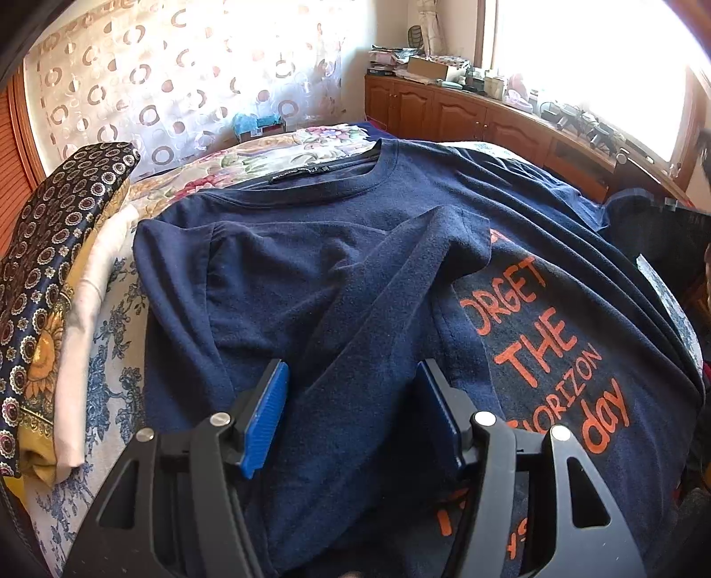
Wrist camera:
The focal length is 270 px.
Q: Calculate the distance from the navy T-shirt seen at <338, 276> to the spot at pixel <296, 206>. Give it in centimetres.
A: 9 centimetres
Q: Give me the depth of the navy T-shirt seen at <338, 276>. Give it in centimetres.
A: I'd estimate 15 centimetres.
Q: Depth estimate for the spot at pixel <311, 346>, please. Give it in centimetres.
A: The depth is 12 centimetres.
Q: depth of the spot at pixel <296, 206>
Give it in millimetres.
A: It's about 204 millimetres away.
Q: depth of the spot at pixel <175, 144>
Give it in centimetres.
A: The camera is 130 centimetres from the spot at pixel <175, 144>.
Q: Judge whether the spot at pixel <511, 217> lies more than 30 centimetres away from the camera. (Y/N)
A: N
